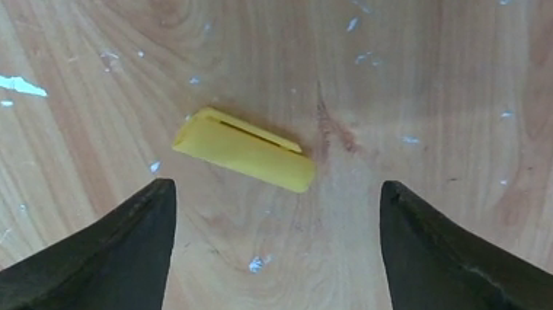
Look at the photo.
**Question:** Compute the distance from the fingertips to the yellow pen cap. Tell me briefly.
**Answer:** approx 2.2 cm

